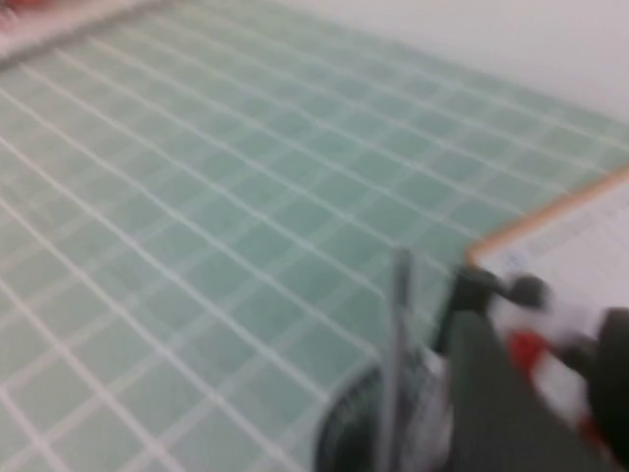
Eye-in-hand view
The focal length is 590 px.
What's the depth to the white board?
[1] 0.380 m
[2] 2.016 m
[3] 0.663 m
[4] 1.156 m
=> 1
